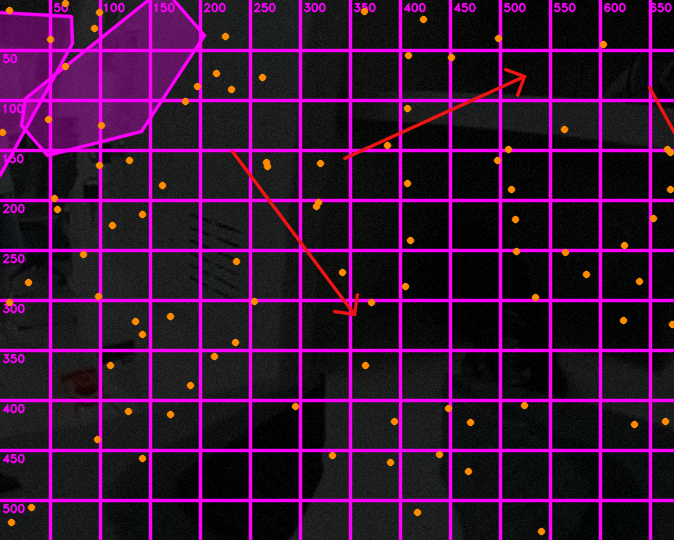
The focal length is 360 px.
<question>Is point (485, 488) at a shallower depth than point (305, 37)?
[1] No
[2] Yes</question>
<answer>[2] Yes</answer>
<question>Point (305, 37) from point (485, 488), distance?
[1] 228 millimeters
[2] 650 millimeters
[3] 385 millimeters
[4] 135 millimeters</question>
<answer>[1] 228 millimeters</answer>
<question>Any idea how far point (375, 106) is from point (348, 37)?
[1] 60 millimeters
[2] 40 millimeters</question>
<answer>[1] 60 millimeters</answer>
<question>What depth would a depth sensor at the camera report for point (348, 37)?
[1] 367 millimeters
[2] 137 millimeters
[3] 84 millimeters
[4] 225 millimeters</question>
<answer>[4] 225 millimeters</answer>
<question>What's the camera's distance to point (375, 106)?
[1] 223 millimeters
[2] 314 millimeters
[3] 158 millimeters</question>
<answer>[1] 223 millimeters</answer>
